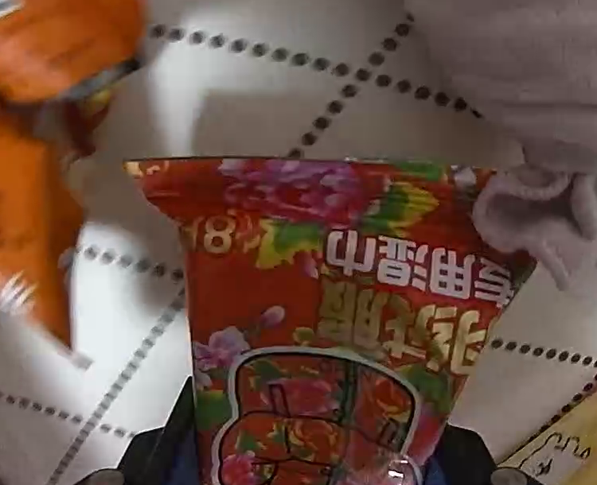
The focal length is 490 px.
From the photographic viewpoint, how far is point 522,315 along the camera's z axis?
4.19 inches

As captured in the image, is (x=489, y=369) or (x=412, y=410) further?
(x=489, y=369)

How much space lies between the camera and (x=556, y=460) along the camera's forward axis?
117 millimetres

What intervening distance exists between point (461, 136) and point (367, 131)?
21 millimetres

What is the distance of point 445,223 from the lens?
8.1 centimetres

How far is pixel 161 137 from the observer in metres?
0.10

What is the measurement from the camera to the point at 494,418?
11.5 centimetres

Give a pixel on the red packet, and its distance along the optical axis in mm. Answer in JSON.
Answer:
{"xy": [324, 355], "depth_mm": 84}

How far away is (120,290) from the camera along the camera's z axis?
106 millimetres

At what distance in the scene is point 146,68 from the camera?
0.09 metres

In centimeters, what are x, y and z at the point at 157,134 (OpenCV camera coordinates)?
(-2.9, -2.2, 9.6)

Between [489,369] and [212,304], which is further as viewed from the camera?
[489,369]

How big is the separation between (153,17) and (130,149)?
0.092 feet

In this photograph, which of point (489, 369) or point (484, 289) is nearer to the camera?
point (484, 289)

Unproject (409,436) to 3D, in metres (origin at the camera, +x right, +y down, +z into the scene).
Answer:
(0.021, 0.037, 0.087)

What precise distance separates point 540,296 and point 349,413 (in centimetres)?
5.5

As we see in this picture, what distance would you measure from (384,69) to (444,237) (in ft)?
0.12

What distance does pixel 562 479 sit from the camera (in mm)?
115
